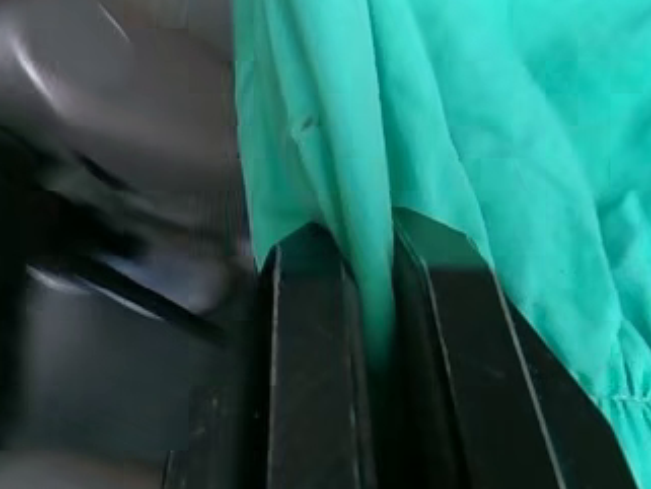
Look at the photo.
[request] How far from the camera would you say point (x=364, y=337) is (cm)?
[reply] 7.8
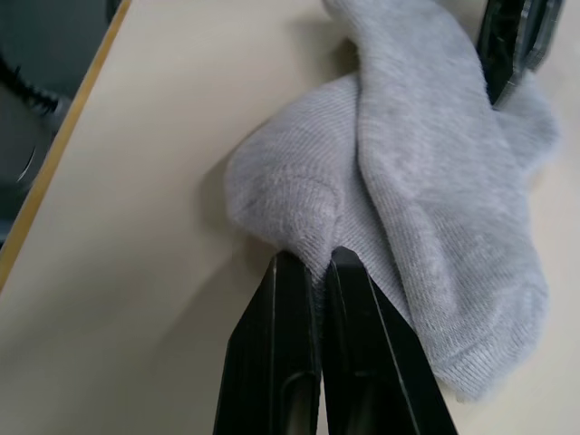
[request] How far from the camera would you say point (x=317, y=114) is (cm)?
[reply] 11.9
